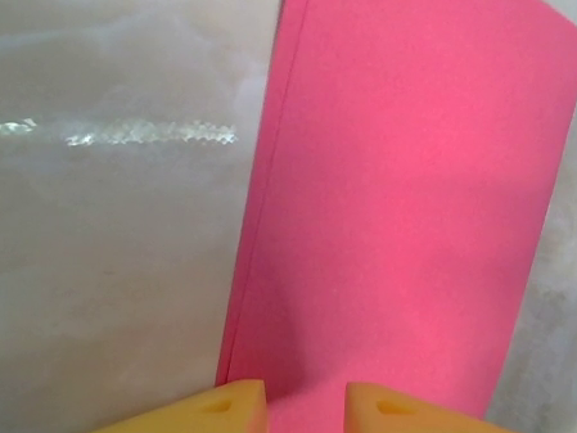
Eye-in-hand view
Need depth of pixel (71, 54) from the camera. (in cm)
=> It's about 6.3 centimeters away.
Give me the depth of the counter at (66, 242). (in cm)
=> Roughly 6.7 centimeters from the viewpoint.
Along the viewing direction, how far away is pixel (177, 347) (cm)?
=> About 8.2 centimeters.
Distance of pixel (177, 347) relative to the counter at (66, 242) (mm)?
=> Somewhere around 26 millimeters.
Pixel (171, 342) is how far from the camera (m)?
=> I'd say 0.080 meters.
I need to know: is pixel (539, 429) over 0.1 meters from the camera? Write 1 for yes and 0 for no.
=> 1
